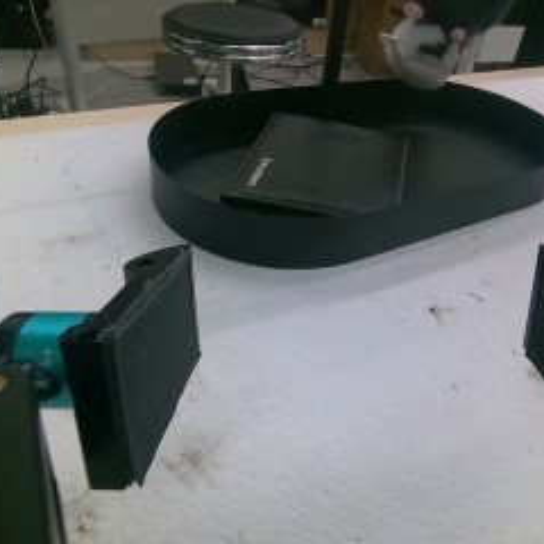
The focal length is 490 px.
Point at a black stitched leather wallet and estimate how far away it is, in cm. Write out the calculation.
Position in the image: (320, 168)
Edges: (246, 158), (401, 180)
Apparent size = √((401 - 246)² + (180 - 158)²) = 157 px
Actual size ≈ 9.4 cm
Distance = focal length × actual size / apparent size = 490 × 9.4 / 157 = 29.3 cm
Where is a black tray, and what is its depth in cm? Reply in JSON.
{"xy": [488, 148], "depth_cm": 38.7}
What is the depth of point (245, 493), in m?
0.154
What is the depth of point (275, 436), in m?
0.171
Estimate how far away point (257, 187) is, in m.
0.271
